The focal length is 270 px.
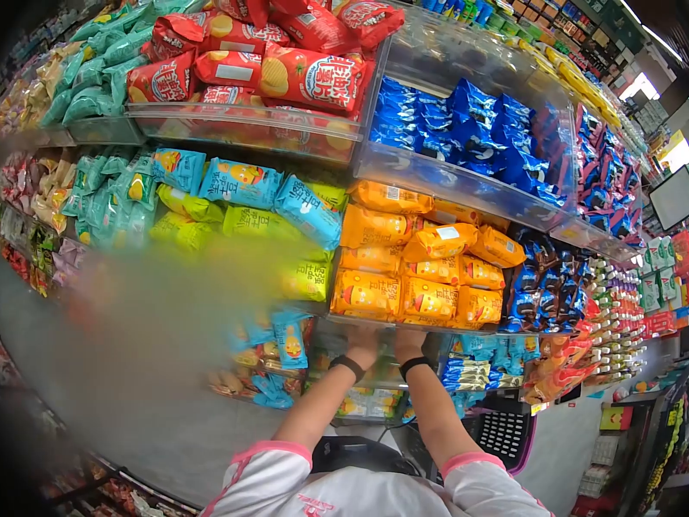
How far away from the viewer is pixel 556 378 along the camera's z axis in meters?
0.469

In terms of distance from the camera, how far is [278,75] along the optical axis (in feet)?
0.621

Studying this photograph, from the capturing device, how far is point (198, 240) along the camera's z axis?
0.328 meters

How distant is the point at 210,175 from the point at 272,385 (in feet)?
1.711

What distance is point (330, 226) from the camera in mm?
333

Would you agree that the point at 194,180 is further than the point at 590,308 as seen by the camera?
No

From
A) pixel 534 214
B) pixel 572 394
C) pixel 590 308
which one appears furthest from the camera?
pixel 572 394

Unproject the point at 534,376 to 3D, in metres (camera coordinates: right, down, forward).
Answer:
(0.536, 0.351, 0.564)

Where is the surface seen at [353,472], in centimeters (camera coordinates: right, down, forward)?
(0.5, 27.3, 25.8)

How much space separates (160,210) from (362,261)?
1.106 feet

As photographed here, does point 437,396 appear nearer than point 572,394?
Yes

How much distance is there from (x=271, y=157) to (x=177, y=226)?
17.0 centimetres

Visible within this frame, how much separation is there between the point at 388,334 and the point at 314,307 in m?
0.267

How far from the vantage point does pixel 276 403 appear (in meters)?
0.598

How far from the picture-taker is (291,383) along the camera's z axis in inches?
24.87

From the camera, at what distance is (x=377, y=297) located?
1.199 feet

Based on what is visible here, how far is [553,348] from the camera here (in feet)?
1.755

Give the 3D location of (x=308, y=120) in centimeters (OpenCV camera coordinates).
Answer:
(-3.7, -13.3, 23.1)

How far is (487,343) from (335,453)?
41.7cm

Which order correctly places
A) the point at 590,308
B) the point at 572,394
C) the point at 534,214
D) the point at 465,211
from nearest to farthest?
the point at 534,214 < the point at 465,211 < the point at 590,308 < the point at 572,394

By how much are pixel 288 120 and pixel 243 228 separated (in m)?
0.155

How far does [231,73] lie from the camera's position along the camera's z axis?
0.691ft
